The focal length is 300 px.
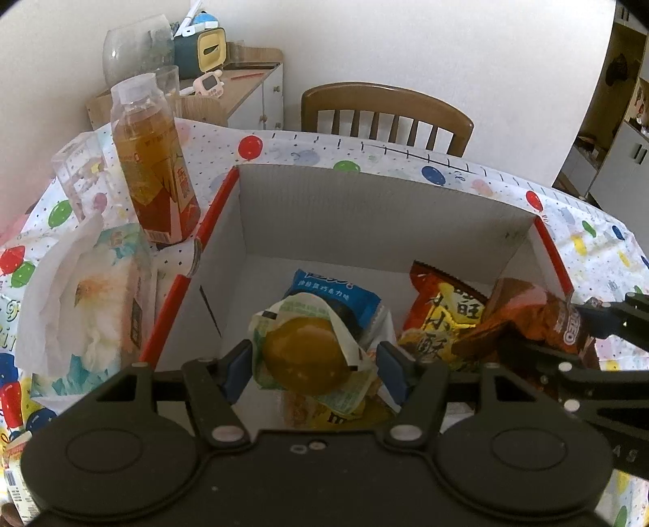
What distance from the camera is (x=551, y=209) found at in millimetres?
421

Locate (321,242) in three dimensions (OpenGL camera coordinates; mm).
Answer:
(3, 31, -277)

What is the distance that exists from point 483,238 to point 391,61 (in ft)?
2.979

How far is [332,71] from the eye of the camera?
34.54 inches

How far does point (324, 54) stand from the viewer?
2.717 feet

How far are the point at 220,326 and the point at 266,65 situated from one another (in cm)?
82.0

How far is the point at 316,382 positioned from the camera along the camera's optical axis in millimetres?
131

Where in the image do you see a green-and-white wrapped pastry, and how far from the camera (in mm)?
[304,357], 129 mm

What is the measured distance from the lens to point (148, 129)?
211 mm

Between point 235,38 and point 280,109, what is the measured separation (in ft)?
1.098

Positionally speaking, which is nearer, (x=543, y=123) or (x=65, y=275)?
(x=65, y=275)

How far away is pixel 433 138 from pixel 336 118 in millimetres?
263

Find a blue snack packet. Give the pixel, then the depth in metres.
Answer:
[337, 292], 0.235 metres

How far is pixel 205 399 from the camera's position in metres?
0.072

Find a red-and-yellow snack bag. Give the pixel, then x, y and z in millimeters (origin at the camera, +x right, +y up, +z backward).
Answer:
(442,316), at (88, -29, -202)

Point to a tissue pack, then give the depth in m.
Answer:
(93, 304), 0.164 m

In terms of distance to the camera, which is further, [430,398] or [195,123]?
[195,123]

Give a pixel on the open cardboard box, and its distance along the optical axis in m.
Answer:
(365, 203), 0.243 m

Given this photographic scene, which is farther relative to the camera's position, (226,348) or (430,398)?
(226,348)

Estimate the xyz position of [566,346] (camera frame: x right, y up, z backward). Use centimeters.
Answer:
(12.4, -3.5, -11.1)

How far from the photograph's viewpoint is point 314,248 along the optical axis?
0.283 meters

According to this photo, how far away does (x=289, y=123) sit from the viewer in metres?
1.038
